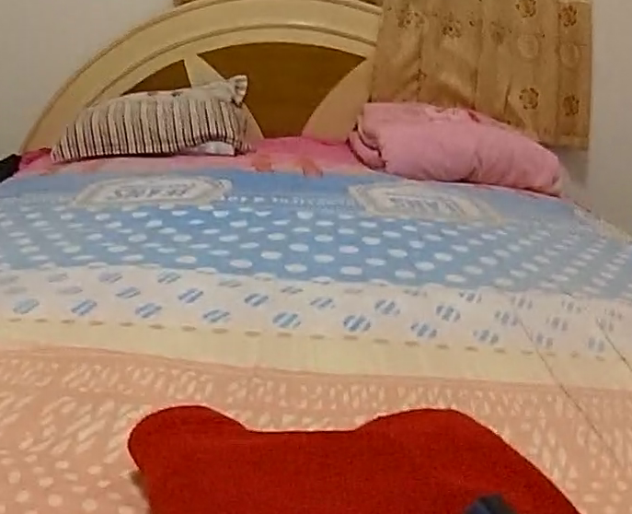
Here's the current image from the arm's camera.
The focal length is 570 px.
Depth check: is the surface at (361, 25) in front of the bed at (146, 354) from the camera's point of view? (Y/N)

N.

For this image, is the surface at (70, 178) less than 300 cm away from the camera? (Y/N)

Y.

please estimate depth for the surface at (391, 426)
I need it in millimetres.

365

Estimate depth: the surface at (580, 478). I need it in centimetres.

37.2

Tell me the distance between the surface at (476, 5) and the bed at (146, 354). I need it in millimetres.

1809

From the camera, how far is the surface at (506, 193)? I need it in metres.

1.435

